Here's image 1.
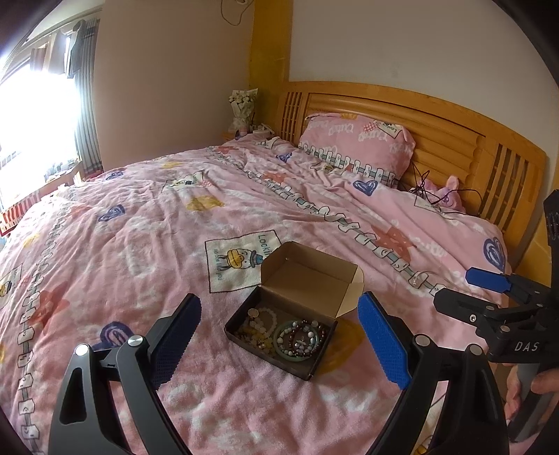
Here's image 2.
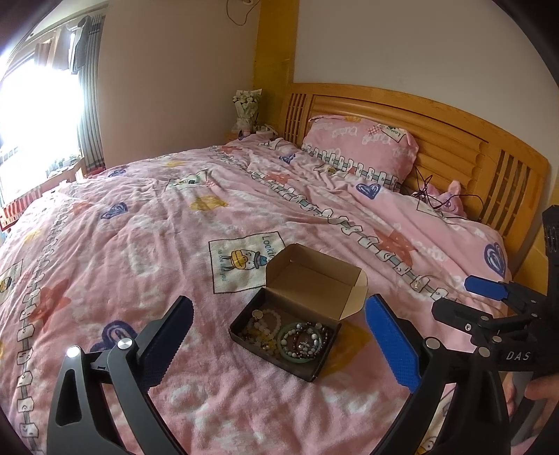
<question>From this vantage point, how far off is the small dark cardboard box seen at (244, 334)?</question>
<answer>approx. 12.8 inches</answer>
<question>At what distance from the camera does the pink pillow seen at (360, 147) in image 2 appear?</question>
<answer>approx. 37.0 inches</answer>
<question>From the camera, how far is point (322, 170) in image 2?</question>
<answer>approx. 39.7 inches</answer>
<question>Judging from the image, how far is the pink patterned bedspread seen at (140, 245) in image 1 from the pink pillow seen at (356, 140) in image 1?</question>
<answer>approx. 39.9 inches</answer>
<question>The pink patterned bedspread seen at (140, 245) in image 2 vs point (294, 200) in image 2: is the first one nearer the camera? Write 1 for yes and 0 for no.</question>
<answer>1</answer>
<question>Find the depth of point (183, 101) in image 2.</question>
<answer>approx. 57.3 inches</answer>
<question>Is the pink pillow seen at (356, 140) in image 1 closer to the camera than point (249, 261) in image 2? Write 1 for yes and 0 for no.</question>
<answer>0</answer>
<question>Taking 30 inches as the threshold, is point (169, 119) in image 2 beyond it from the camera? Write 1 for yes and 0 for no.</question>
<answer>1</answer>
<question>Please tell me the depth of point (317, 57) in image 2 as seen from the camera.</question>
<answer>approx. 43.1 inches</answer>
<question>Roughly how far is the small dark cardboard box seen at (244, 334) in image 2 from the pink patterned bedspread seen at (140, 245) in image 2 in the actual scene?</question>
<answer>approx. 14.6 inches</answer>
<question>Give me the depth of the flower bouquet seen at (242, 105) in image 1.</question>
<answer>approx. 61.4 inches</answer>
